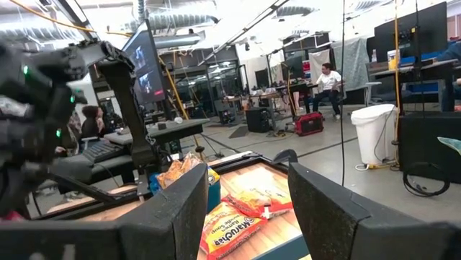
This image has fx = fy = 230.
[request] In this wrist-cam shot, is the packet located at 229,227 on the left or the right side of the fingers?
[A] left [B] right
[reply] A
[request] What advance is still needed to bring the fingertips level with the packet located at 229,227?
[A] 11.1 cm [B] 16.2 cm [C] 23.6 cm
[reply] C
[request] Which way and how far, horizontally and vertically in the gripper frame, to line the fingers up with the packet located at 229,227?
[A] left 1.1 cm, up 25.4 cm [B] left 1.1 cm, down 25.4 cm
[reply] B
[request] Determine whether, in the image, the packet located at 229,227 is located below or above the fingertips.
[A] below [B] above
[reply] A
